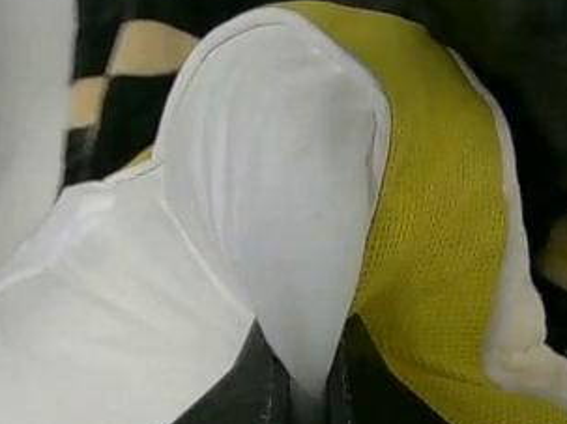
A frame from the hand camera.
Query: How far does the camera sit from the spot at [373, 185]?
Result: 12.8 cm.
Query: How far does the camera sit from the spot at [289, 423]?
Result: 9.4 cm.
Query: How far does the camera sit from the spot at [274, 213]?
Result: 13.0 cm.
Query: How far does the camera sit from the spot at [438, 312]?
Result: 13.5 cm.
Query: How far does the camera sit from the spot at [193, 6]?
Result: 40.1 cm.
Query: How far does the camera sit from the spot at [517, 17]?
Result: 12.5 cm.
